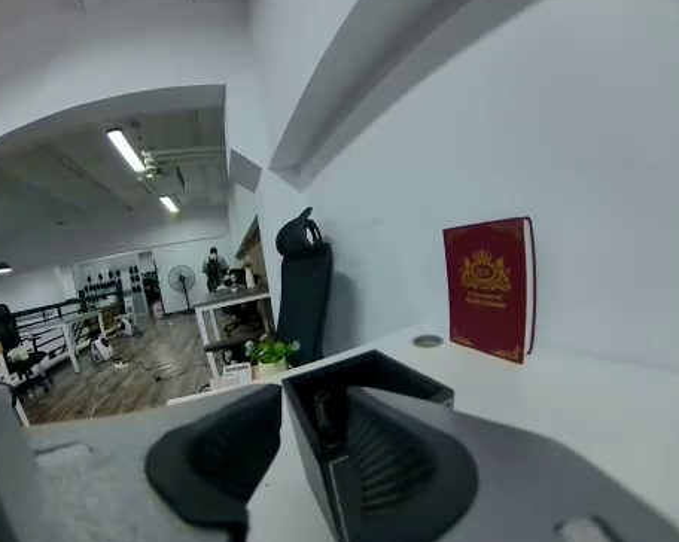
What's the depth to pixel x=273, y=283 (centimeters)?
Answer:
138.7cm
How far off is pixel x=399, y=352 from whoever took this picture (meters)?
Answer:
0.427m
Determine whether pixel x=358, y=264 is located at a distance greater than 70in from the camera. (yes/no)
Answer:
No
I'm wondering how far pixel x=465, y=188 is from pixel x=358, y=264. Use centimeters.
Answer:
45.5cm
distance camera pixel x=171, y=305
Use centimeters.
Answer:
430.3cm
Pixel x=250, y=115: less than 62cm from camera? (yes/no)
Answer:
No
